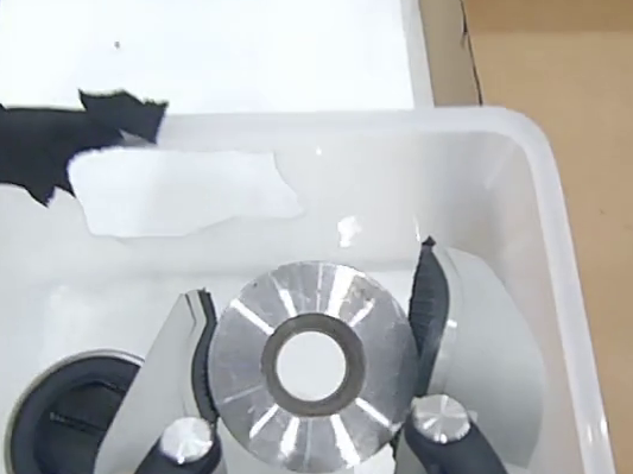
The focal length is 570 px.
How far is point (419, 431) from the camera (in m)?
0.09
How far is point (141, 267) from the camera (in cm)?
24.6
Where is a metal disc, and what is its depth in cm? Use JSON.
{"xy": [251, 374], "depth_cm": 11.1}
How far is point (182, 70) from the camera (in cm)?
29.3
